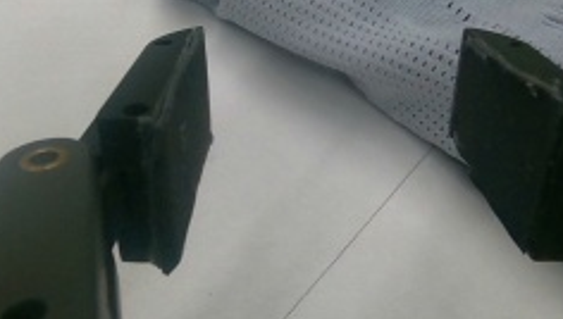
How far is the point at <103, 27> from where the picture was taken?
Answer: 0.199 m
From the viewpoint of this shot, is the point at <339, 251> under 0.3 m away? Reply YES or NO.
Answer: YES
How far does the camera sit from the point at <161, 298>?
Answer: 0.161 m
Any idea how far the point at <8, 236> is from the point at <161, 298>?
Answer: 0.101 m
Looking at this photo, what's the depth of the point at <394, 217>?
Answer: 0.183 m
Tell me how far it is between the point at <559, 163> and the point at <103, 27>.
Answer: 0.172 m
